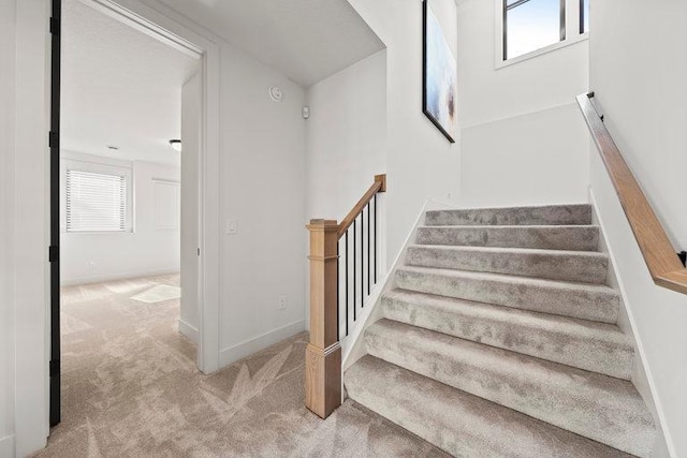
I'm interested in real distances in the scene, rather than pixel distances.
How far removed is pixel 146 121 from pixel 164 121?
9.5 inches

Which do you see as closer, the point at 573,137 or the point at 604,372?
the point at 604,372

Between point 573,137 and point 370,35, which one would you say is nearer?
point 370,35

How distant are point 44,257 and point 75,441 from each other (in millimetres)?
913

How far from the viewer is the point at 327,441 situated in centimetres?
131

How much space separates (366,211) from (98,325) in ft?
10.1

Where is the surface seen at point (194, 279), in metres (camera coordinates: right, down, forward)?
(-1.35, 0.46, 2.45)

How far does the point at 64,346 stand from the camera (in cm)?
233

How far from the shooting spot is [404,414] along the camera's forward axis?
136 cm

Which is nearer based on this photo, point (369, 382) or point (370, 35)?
point (369, 382)

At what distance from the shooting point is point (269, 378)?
1.88 metres

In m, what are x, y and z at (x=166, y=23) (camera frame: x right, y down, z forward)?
(-1.09, -1.28, 1.68)

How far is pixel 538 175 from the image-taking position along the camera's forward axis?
11.4 ft

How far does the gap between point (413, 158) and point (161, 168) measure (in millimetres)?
5743

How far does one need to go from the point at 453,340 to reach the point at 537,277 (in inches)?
28.7

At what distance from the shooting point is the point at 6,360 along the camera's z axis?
121cm

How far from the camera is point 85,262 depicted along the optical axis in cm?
496

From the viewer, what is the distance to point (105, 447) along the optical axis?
1301mm

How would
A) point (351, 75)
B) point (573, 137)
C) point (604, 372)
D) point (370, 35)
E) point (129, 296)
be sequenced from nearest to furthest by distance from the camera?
1. point (604, 372)
2. point (370, 35)
3. point (351, 75)
4. point (573, 137)
5. point (129, 296)

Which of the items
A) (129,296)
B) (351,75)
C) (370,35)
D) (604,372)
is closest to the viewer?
(604,372)

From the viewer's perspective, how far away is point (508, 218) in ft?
7.71

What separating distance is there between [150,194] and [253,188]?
15.8ft

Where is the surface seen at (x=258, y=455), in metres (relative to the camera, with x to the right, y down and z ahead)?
(-0.39, 1.04, 1.24)
